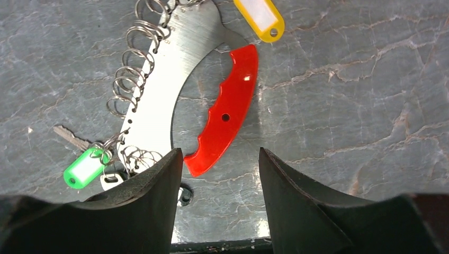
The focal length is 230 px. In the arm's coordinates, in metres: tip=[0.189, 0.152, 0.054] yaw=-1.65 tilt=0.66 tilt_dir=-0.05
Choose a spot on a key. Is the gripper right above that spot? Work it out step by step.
Key: pixel (63, 132)
Going straight down, the gripper lands at: (222, 136)
Offset right in the image ≈ -0.134 m
Offset up in the image ≈ 0.005 m
Image right, in the arm's axes = (cos(yaw), sin(yaw)) = (cos(-1.65), sin(-1.65)) = (-0.079, -0.997)
Image up, in the arm's axes = (-sin(yaw), cos(yaw)) = (0.997, -0.079)
Move = offset right * image right + offset up * image up = -0.134 * (-0.079, -0.997) + 0.005 * (0.997, -0.079) = (0.016, 0.133) m
Target = tip + move = (0.189, 0.152) + (0.016, 0.133) = (0.205, 0.285) m
Distance to move = sqrt(0.016^2 + 0.133^2) = 0.134 m
Lined up (within 0.02 m)? 0.134 >= 0.02, so no
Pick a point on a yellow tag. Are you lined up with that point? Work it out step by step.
Yellow tag: pixel (259, 11)
Going straight down, the gripper lands at: (222, 136)
Offset right in the image ≈ 0.030 m
Offset up in the image ≈ 0.096 m
Image right, in the arm's axes = (cos(yaw), sin(yaw)) = (cos(-1.65), sin(-1.65)) = (-0.079, -0.997)
Image up, in the arm's axes = (-sin(yaw), cos(yaw)) = (0.997, -0.079)
Move = offset right * image right + offset up * image up = 0.030 * (-0.079, -0.997) + 0.096 * (0.997, -0.079) = (0.093, -0.037) m
Target = tip + move = (0.189, 0.152) + (0.093, -0.037) = (0.282, 0.115) m
Distance to move = sqrt(0.093^2 + (-0.037)^2) = 0.100 m
Lined up (within 0.02 m)? 0.100 >= 0.02, so no
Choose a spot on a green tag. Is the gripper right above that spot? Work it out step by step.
Green tag: pixel (86, 168)
Going straight down, the gripper lands at: (222, 136)
Offset right in the image ≈ -0.119 m
Offset up in the image ≈ -0.028 m
Image right, in the arm's axes = (cos(yaw), sin(yaw)) = (cos(-1.65), sin(-1.65)) = (-0.079, -0.997)
Image up, in the arm's axes = (-sin(yaw), cos(yaw)) = (0.997, -0.079)
Move = offset right * image right + offset up * image up = -0.119 * (-0.079, -0.997) + (-0.028) * (0.997, -0.079) = (-0.019, 0.121) m
Target = tip + move = (0.189, 0.152) + (-0.019, 0.121) = (0.170, 0.273) m
Distance to move = sqrt((-0.019)^2 + 0.121^2) = 0.122 m
Lined up (within 0.02 m)? 0.122 >= 0.02, so no
